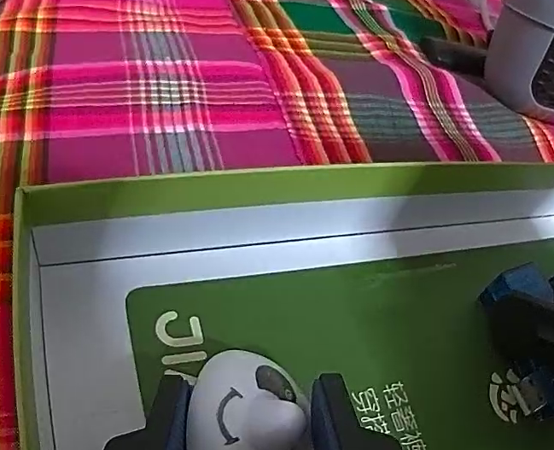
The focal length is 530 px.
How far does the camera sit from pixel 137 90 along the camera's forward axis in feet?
0.68

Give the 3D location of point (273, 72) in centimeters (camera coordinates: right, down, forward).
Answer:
(-0.1, -7.0, 23.5)

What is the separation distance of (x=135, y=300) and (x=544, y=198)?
0.17 meters

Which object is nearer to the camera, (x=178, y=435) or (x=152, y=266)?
(x=178, y=435)

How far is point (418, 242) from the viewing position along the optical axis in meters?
0.19

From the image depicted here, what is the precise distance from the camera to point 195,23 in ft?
0.83

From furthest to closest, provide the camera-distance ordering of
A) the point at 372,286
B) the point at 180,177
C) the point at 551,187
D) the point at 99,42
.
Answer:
the point at 99,42 → the point at 551,187 → the point at 372,286 → the point at 180,177

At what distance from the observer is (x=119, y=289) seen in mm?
148

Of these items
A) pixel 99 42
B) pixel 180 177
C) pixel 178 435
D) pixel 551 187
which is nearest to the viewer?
pixel 178 435

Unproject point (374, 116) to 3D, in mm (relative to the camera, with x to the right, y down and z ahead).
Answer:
(45, -50, 235)

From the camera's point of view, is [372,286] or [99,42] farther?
[99,42]

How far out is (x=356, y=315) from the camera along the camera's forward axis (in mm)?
162

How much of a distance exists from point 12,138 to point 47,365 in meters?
0.09

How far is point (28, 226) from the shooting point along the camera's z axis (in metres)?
0.13

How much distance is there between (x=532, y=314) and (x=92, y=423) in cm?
13.3

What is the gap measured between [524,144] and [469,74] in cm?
5.7

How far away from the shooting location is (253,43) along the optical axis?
0.823ft

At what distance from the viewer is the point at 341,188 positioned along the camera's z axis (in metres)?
0.16

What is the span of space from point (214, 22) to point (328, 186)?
0.15 meters

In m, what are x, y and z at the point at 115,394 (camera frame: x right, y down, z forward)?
(-0.042, 0.044, 0.128)

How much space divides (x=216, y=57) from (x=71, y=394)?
0.17 meters

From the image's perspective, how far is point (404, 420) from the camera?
143mm
